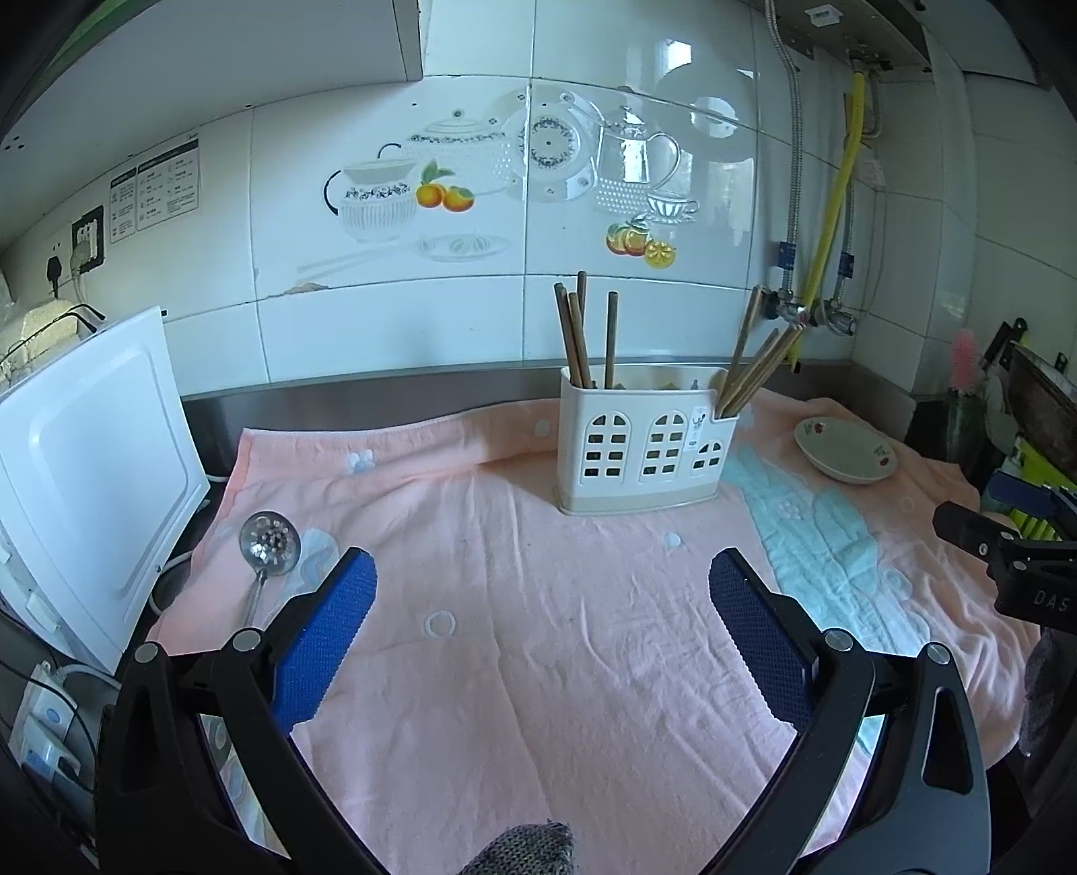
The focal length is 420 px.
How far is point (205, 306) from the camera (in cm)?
36.9
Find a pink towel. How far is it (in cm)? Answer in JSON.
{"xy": [589, 694], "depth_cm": 25.0}
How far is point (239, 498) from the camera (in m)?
0.394
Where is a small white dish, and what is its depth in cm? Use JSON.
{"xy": [847, 451], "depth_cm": 53.5}
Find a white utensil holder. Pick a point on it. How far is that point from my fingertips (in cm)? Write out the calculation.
Where the fingertips would meet: at (542, 543), depth ≈ 13.1 cm
White utensil holder: at (641, 445), depth ≈ 39.8 cm
Ahead = object depth − fingertip depth = 39.8 − 13.1 = 26.7 cm
Right of the fingertips ≈ 9.6 cm
Down from the fingertips ≈ -2.5 cm
Total distance = √(ahead² + right² + down²) = √(26.7² + 9.6² + (-2.5)²) = 28.5 cm
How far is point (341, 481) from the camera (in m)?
0.446
